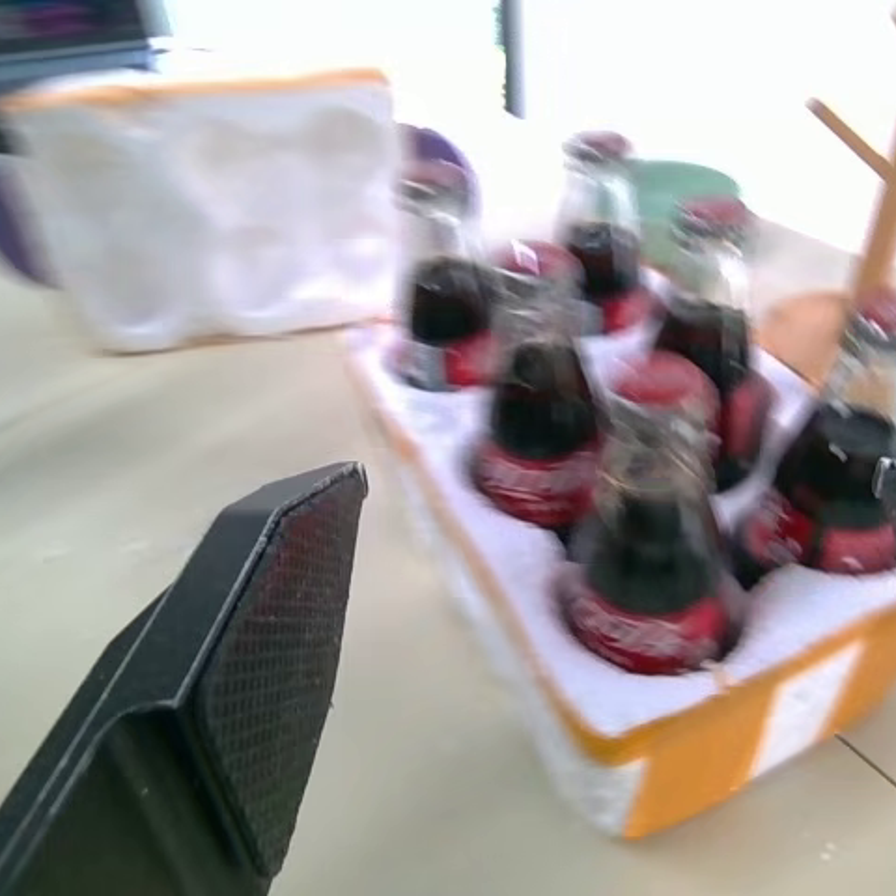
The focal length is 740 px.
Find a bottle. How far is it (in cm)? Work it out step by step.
Location: (452, 290)
Opposite edges: (448, 389), (450, 165)
Span in the image = √((450 - 448)² + (389 - 165)²) = 224 px
Actual span ≈ 9.8 cm
Depth = focal length · actual span / span in the image = 740 · 9.8 / 224 = 32.4 cm
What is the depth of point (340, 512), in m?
0.092
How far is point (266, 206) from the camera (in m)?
0.493
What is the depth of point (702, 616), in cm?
22.4
